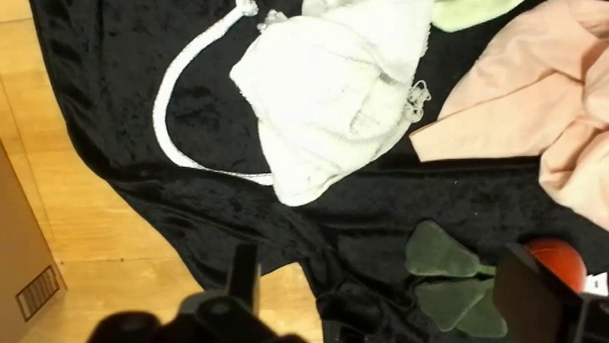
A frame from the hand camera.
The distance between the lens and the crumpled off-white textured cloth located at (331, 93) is 474 mm.
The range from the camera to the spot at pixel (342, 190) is 584 mm.
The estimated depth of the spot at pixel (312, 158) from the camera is 521 mm.
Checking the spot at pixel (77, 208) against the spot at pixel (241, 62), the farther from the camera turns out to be the spot at pixel (77, 208).
